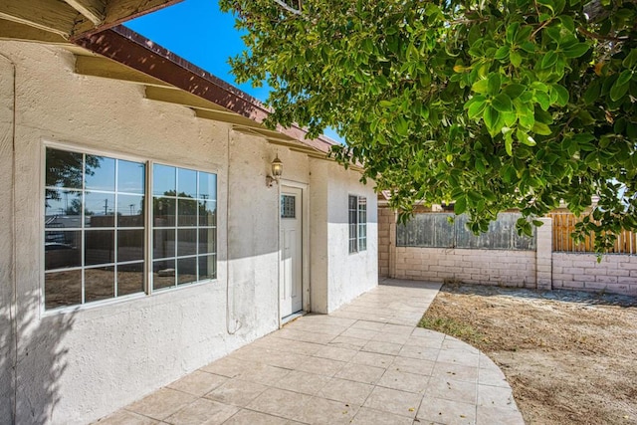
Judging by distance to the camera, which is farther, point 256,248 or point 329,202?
point 329,202

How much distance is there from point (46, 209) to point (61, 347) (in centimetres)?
122

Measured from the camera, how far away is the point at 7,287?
2.76m

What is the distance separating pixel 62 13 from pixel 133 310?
281 centimetres

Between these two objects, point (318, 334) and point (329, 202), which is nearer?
point (318, 334)

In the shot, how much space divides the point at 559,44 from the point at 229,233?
15.3 feet

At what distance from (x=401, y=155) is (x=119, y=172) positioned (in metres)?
2.87

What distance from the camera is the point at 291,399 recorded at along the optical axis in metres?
3.87

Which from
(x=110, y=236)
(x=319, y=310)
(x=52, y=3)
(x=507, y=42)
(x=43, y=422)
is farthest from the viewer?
(x=319, y=310)

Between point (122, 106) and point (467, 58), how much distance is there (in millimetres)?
3397

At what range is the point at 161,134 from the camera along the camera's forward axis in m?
4.13

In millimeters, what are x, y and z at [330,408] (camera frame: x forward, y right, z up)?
(3697, 130, -2049)

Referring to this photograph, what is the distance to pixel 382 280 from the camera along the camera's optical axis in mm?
11719

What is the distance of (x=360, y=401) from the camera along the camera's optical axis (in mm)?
3850

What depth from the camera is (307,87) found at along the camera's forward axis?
4020 mm

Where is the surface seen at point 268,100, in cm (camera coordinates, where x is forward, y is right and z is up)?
(436, -62, 138)

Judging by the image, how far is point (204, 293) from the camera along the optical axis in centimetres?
474

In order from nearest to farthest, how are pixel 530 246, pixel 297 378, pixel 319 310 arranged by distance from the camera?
pixel 297 378 → pixel 319 310 → pixel 530 246

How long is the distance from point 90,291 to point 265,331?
123 inches

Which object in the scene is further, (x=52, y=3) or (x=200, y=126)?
(x=200, y=126)

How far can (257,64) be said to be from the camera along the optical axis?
4441mm

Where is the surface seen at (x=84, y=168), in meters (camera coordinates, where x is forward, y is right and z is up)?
(3.35, -2.22, 0.41)

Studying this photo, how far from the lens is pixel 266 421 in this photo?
3.45m
